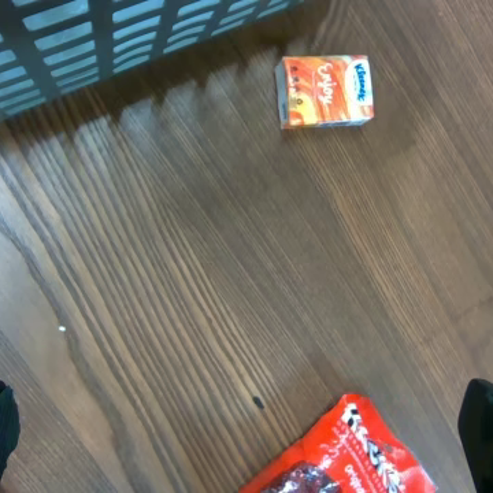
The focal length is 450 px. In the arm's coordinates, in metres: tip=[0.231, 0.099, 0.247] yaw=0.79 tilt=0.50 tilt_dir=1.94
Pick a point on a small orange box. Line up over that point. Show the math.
Small orange box: pixel (322, 93)
Going straight down, the gripper lands at: (163, 290)
Gap right in the picture ~ 0.119 m
Gap up in the picture ~ 0.154 m
Picture right, in the arm's axes = (cos(yaw), sin(yaw)) = (cos(0.79), sin(0.79)) = (0.704, 0.710)
Picture up, in the arm's axes = (-sin(yaw), cos(yaw)) = (-0.710, 0.704)
Move = gap right * picture right + gap up * picture up = 0.119 * (0.704, 0.710) + 0.154 * (-0.710, 0.704) = (-0.026, 0.193) m
New position = tip + move = (0.231, 0.099) + (-0.026, 0.193) = (0.205, 0.292) m
Length of the move = sqrt((-0.026)**2 + 0.193**2) = 0.195 m
Lined up before the move (within 0.02 m)? 0.195 >= 0.02, so no
